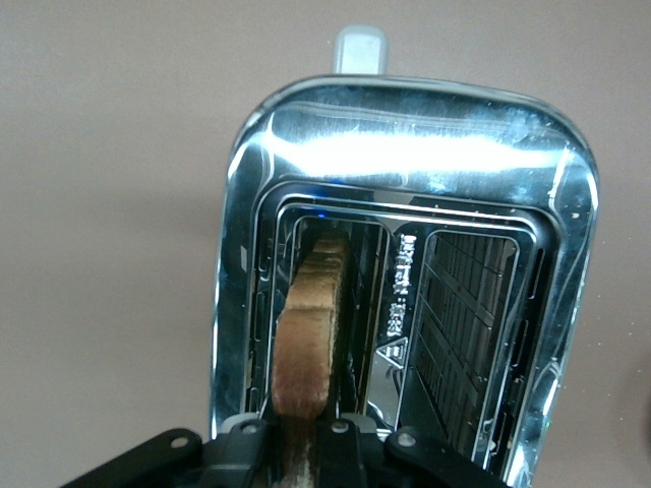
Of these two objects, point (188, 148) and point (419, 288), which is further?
point (188, 148)

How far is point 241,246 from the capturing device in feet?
0.516

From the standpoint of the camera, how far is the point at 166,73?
0.314m

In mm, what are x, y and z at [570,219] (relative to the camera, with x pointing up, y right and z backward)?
(11, 94, -153)

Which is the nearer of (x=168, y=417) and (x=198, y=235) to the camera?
(x=198, y=235)

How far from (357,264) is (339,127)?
62mm

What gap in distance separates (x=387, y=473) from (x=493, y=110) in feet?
0.416

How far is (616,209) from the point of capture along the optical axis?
335 millimetres

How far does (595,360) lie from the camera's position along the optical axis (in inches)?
14.32

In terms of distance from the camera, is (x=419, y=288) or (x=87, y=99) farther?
(x=87, y=99)

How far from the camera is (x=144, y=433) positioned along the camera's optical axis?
1.258ft

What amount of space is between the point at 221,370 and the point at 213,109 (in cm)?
22.9

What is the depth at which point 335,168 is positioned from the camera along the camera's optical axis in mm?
148

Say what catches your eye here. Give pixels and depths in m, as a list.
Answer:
- slice [310,325]: 0.135 m

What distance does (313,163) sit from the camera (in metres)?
0.148

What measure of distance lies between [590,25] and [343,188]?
0.293 m

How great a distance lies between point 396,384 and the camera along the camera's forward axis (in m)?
0.171

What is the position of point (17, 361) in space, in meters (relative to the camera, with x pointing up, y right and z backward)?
(-0.107, -0.294, -0.369)
